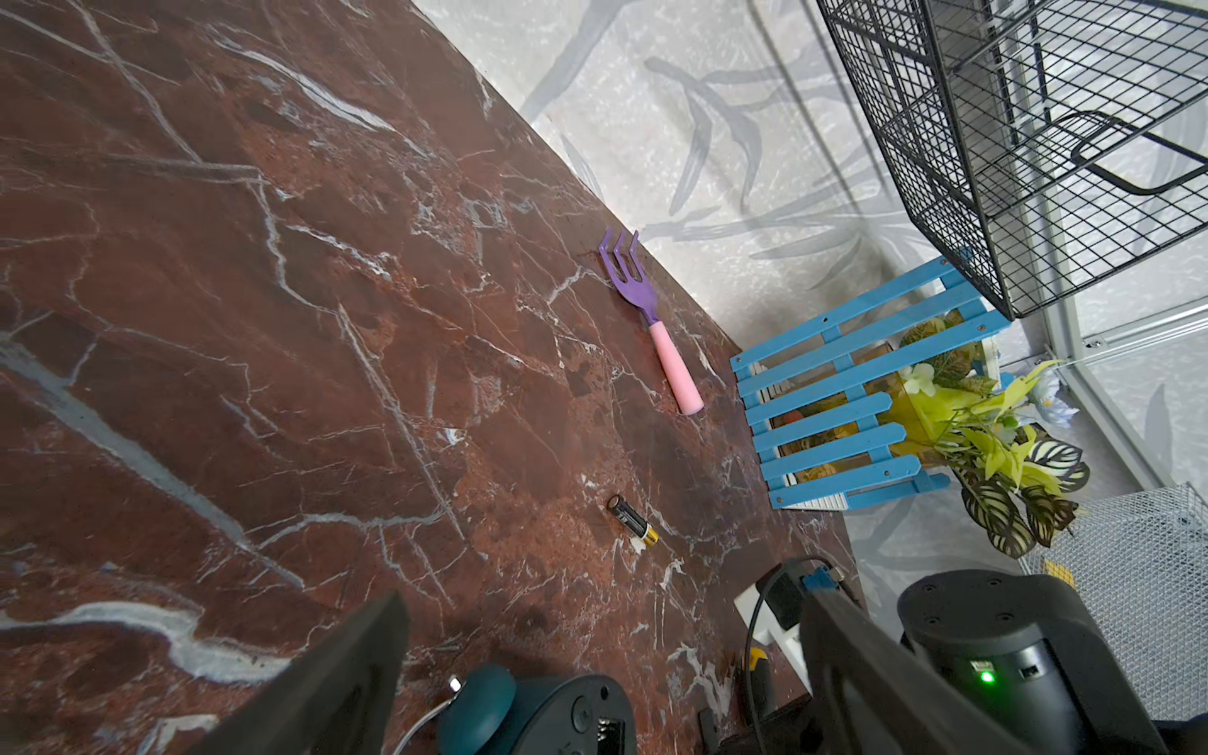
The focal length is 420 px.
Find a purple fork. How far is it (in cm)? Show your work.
Position in the image: (623, 263)
Endpoints: (617, 240), (685, 414)
Span in the image = √((685 - 617)² + (414 - 240)²) = 187 px
Real span ≈ 20.9 cm
Depth = focal length · real span / span in the image = 420 · 20.9 / 187 = 46.9 cm
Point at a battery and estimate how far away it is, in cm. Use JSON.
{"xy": [618, 504], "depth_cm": 32.2}
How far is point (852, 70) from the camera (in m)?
0.391
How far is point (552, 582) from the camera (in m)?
0.268
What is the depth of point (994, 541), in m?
0.493
